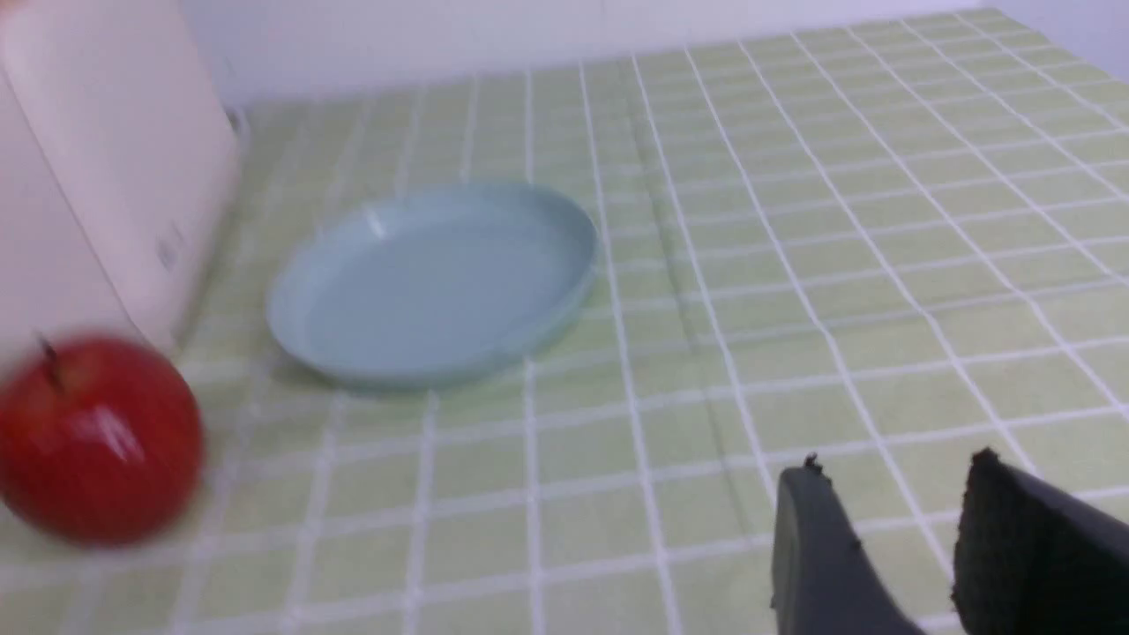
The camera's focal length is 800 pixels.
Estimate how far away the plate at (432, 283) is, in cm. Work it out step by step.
Actual span ≈ 18.4 cm
Opposite edges: (271, 330), (597, 246)
Apparent span = sqrt((597 - 271)^2 + (330 - 246)^2) = 337 px
Distance = focal length * actual span / apparent span = 800 * 18.4 / 337 = 43.7 cm
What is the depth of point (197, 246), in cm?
47.8
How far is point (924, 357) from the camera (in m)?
0.359
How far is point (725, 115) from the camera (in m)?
0.611
